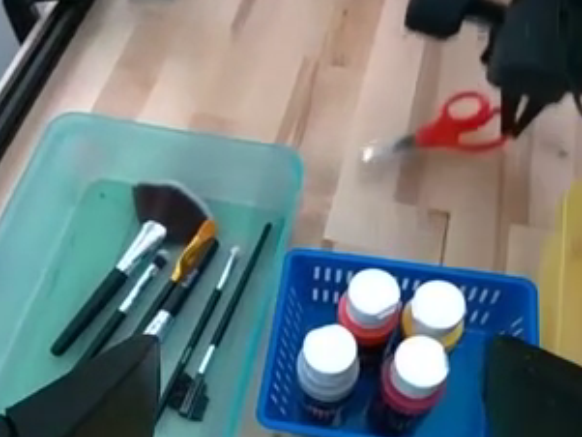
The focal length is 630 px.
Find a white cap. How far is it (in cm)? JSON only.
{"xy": [422, 366], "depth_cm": 30.9}
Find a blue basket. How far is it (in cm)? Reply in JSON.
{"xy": [451, 434], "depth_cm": 38.9}
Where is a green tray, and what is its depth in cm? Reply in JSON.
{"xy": [64, 231], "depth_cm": 47.7}
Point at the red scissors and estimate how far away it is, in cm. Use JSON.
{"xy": [465, 115], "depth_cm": 51.6}
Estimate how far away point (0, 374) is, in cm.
42.3
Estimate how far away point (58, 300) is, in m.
0.448
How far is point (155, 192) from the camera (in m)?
0.472
